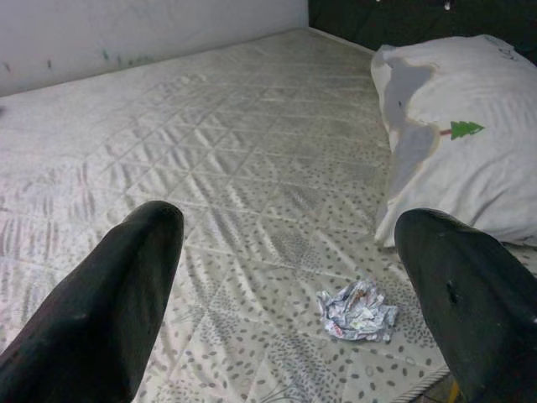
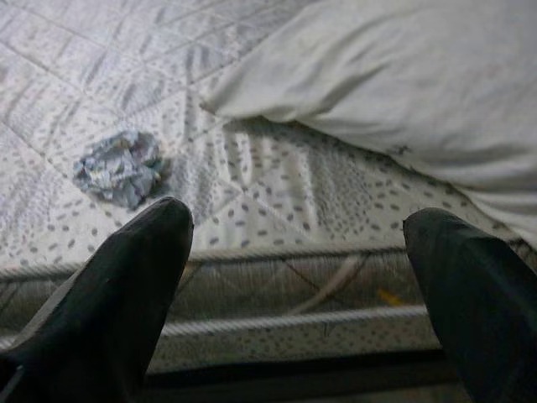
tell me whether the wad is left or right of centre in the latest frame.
Left.

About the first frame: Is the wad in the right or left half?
Right.

